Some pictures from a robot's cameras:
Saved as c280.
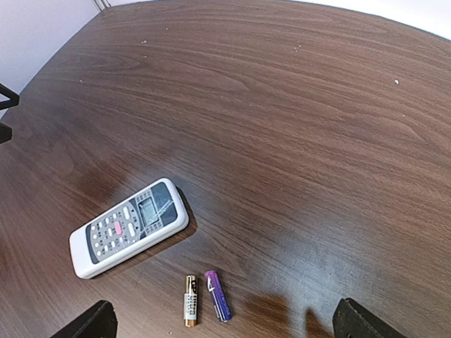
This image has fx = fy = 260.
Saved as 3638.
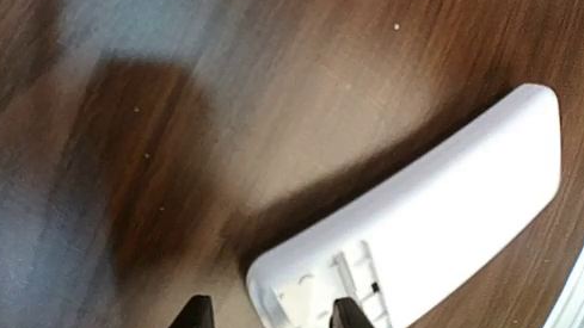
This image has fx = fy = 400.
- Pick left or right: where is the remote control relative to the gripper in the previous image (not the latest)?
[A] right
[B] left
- [B] left
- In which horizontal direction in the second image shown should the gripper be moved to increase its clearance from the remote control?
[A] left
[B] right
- [A] left
